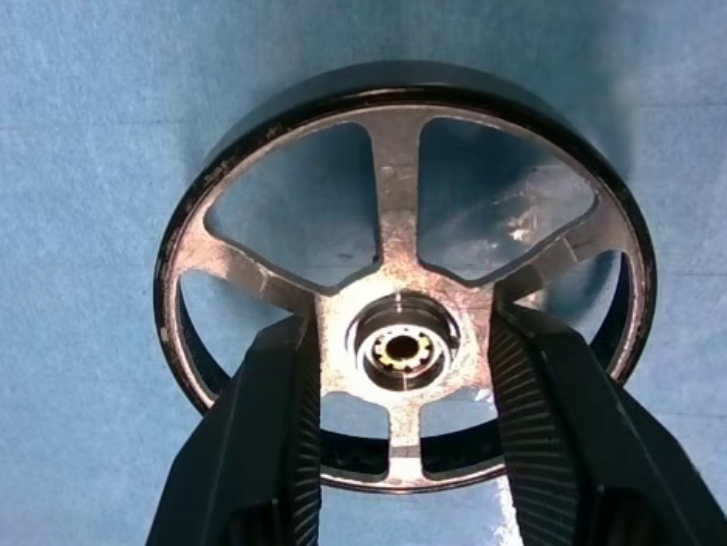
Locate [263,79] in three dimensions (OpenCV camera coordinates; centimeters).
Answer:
(-1.8, -3.6, 11.0)

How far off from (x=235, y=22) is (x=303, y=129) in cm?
3.7

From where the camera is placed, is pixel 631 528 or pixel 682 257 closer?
pixel 631 528

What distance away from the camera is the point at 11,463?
0.648 ft

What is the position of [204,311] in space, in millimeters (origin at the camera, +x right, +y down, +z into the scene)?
(-36, 9, 136)

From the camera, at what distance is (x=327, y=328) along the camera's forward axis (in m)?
0.100

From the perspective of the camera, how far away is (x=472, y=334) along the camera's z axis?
10.0 centimetres

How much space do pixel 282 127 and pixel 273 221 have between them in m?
0.043

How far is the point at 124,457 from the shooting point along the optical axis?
0.185m

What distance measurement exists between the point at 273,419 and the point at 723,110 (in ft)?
0.301

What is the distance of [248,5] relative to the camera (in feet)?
0.340

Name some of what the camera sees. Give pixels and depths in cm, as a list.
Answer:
- spoked rotor (406, 271): 9.5 cm

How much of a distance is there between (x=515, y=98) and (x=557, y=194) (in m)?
0.023

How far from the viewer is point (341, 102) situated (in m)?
0.080

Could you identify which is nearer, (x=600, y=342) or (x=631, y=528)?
(x=631, y=528)

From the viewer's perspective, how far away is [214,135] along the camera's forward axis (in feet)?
0.384

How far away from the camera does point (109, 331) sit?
0.153 m

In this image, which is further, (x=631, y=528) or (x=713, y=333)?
(x=713, y=333)
